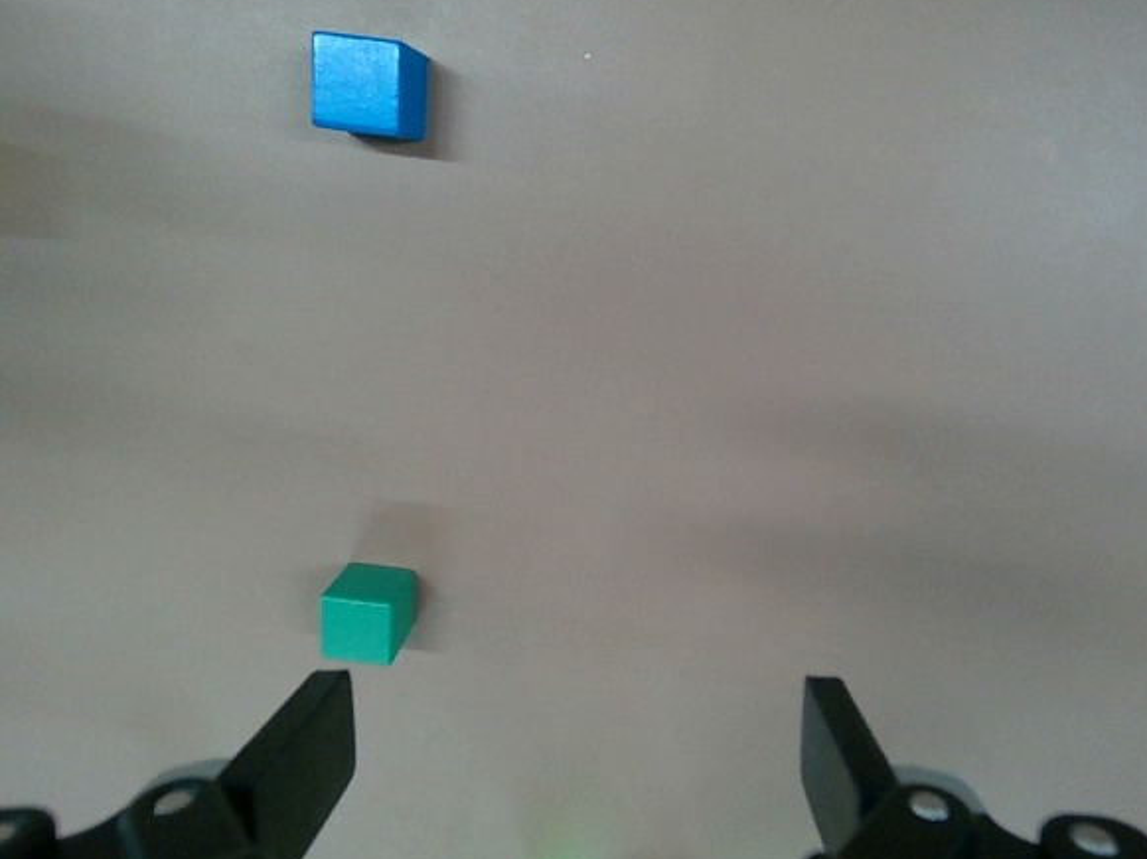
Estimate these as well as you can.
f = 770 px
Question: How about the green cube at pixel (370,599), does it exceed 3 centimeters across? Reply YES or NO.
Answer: YES

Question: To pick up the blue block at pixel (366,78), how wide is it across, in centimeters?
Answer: 6.1 centimeters

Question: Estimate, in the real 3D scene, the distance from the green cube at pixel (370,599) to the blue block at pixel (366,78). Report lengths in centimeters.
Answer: 32.2 centimeters

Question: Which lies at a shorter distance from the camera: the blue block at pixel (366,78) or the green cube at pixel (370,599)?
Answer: the blue block

